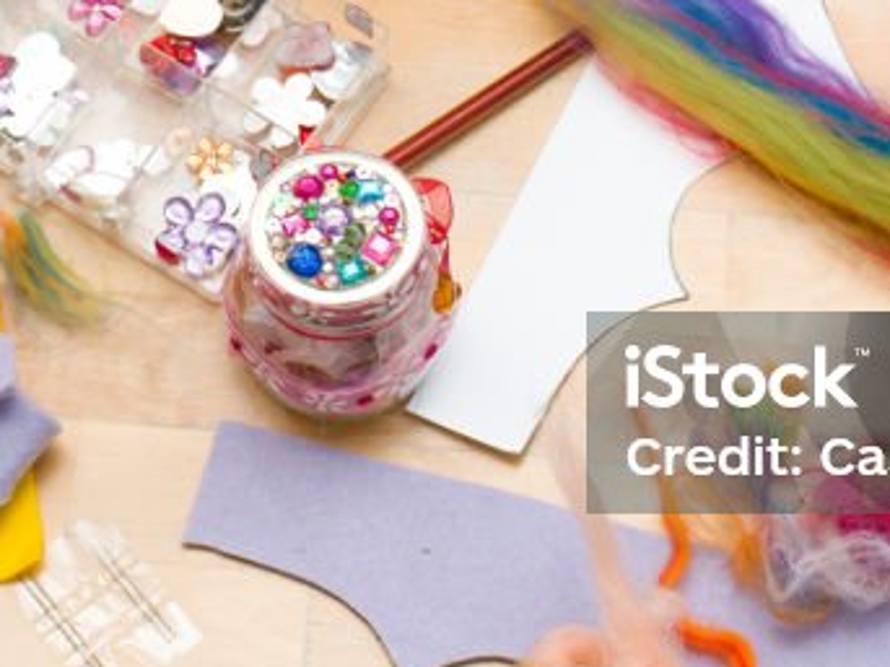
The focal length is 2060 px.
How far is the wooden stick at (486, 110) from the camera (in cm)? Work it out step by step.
Edges: (394, 165), (586, 37)
True size: about 11.9 cm
Apparent size = sqrt((586 - 394)^2 + (165 - 37)^2) = 231 px
Depth = focal length * true size / apparent size = 2060 * 11.9 / 231 = 106.1 cm
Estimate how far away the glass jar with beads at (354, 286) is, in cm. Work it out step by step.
Edges: (339, 150), (339, 420)
True size: about 12.1 cm
Apparent size = 420 - 150 = 270 px
Depth = focal length * true size / apparent size = 2060 * 12.1 / 270 = 92.3 cm
